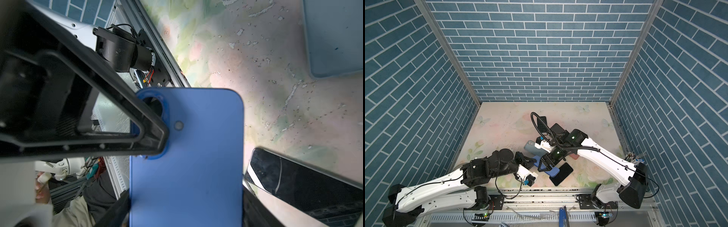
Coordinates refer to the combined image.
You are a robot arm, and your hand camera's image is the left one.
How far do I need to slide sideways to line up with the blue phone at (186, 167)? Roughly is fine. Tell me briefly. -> Just about 2 millimeters to the right.
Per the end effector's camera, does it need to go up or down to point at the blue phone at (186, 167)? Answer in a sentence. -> The answer is up.
